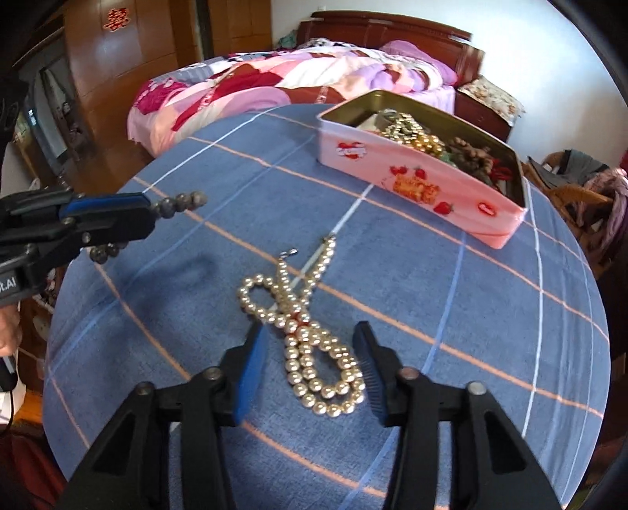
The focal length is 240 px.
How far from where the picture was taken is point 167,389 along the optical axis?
0.224 feet

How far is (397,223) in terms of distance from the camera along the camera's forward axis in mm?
173

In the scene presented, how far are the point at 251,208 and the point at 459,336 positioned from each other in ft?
0.568

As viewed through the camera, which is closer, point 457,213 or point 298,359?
point 298,359

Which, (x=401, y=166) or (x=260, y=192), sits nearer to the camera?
(x=401, y=166)

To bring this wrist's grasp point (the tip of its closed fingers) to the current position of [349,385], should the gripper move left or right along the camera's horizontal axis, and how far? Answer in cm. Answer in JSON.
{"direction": "right", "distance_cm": 2.0}

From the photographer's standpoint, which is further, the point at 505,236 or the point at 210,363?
the point at 505,236

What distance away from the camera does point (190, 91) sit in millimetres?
700

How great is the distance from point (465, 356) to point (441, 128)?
27.0 cm

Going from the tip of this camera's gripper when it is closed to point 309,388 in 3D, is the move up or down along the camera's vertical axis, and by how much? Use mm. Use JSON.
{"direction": "down", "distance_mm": 23}

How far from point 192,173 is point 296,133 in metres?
0.127

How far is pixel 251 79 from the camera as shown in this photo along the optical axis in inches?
25.54

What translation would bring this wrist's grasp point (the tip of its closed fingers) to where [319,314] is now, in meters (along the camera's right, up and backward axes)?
(0.006, 0.011, -0.003)

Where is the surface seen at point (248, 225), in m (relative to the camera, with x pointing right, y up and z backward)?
(-0.043, 0.031, -0.172)

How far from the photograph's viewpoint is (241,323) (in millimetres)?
129

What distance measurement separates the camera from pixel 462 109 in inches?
51.73

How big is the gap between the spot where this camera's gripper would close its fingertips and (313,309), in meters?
0.014

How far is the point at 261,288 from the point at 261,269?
1.4 cm

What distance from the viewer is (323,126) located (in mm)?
185

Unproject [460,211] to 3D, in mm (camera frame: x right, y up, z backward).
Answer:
(123, 45, -161)

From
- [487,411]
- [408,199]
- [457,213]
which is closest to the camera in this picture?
[487,411]

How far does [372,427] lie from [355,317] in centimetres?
6.2

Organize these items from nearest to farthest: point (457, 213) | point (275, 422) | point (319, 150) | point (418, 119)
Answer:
point (275, 422) → point (457, 213) → point (319, 150) → point (418, 119)

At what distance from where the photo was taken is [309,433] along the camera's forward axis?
0.312 feet

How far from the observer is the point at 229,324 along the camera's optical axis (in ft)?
0.421

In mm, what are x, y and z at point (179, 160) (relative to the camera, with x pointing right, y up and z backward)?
(-142, 120, -223)

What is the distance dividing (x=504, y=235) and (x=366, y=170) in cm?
13.2
